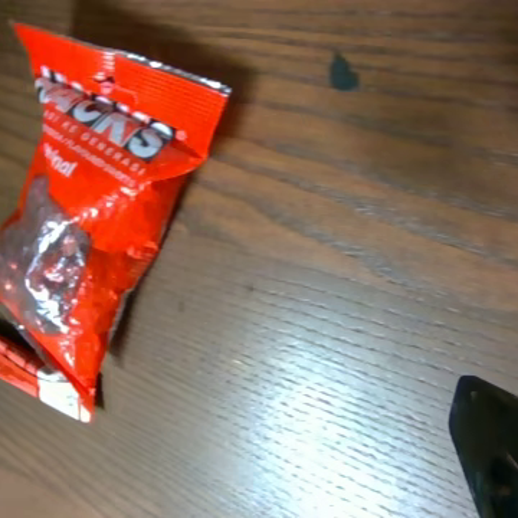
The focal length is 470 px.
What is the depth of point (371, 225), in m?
0.180
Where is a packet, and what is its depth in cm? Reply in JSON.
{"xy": [131, 110], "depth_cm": 20.8}
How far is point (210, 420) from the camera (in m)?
0.226
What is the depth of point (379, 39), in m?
0.173
